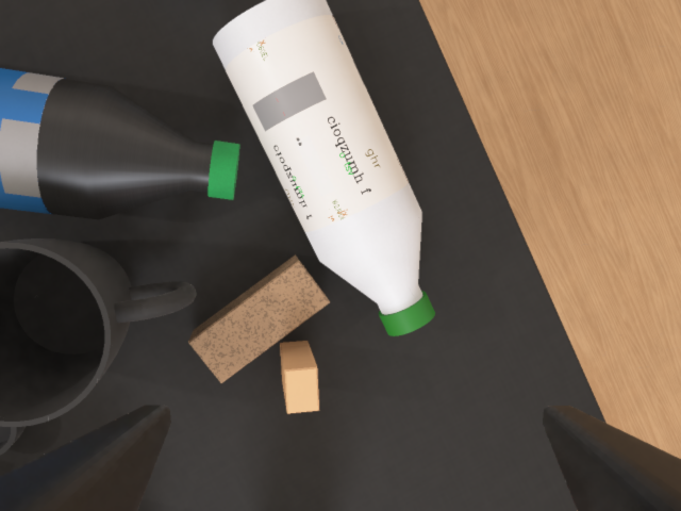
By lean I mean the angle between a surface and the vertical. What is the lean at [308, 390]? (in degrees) ~90 deg
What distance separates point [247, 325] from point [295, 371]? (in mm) ~42 millimeters
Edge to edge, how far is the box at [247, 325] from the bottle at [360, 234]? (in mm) ~9 millimeters
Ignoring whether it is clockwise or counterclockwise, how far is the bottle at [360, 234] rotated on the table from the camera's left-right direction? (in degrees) ~64 deg
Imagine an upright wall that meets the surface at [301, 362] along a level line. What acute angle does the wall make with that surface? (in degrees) ~0 deg
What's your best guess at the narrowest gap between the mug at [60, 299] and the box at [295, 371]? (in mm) ~59 millimeters
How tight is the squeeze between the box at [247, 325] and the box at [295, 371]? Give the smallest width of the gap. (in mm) ~8 millimeters
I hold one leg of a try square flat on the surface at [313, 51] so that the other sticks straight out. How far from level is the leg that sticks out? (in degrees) ~73 deg
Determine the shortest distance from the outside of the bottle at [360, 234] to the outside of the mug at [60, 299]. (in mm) ~67 millimeters
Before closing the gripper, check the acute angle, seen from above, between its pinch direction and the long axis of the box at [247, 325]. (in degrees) ~35 deg
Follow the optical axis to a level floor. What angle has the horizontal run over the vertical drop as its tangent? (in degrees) ~10 deg
